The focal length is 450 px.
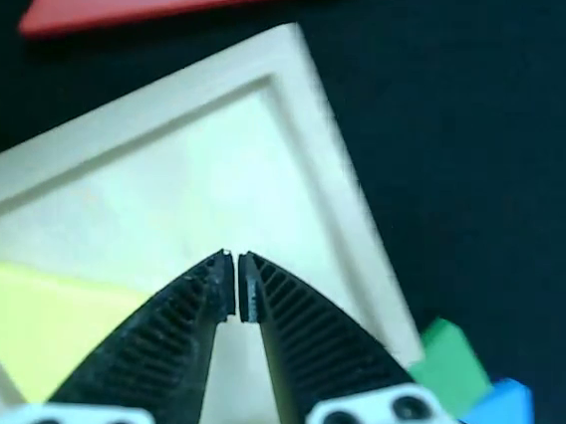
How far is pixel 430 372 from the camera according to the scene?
0.561 feet

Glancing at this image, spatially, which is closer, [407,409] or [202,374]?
[407,409]

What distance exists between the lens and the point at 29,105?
117 millimetres

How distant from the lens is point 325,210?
0.148 m

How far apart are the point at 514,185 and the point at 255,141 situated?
0.374 ft

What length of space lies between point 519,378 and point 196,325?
0.168 meters

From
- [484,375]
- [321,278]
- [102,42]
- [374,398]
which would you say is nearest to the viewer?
[374,398]

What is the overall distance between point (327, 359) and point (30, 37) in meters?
0.107

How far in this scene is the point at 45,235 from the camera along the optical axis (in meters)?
0.122

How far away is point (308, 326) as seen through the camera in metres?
0.100

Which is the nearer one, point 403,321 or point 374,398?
point 374,398

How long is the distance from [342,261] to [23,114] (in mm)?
103

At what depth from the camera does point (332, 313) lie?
10.5cm

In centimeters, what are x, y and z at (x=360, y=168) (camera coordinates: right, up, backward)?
(2.7, 1.5, -15.8)

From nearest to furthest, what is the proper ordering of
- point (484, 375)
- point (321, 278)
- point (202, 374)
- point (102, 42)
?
point (202, 374) < point (102, 42) < point (321, 278) < point (484, 375)

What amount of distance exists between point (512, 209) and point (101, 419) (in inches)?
6.80

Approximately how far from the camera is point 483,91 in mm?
174

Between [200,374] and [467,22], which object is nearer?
[200,374]

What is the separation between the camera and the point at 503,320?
195mm

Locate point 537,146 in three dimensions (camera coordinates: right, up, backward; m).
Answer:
(0.105, 0.027, -0.189)

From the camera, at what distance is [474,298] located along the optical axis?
187 mm

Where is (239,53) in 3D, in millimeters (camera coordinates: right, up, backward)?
(-12, 46, -129)

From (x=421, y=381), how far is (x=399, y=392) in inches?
3.91
